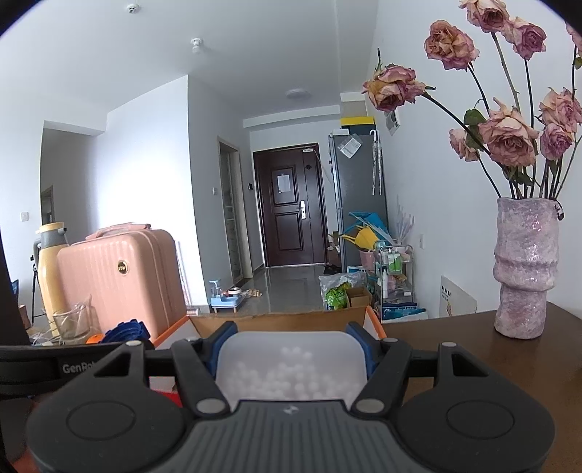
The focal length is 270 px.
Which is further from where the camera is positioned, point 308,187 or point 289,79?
point 308,187

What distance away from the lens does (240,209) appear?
4058 millimetres

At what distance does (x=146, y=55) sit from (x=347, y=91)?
2576 millimetres

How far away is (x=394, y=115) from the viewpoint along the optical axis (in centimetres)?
176.5

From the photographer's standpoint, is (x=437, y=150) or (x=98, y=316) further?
(x=437, y=150)

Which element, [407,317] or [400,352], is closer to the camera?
[400,352]

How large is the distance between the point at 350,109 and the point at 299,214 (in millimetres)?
2054

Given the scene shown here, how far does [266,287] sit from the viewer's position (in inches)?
147.05

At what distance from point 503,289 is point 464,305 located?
74.2 cm

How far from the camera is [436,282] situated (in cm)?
139.5

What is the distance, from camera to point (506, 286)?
359 mm

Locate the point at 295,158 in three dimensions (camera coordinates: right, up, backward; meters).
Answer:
(0.056, 1.826, -4.519)

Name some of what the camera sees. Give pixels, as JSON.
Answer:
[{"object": "translucent white plastic container", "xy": [291, 368]}]

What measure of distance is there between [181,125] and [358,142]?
1.948 metres

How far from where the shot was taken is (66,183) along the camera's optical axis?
2.883 meters

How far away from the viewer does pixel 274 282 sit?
157.11 inches

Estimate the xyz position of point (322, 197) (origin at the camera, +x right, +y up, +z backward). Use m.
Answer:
(0.533, 1.133, -4.580)

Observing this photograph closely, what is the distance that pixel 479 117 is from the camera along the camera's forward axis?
253 millimetres
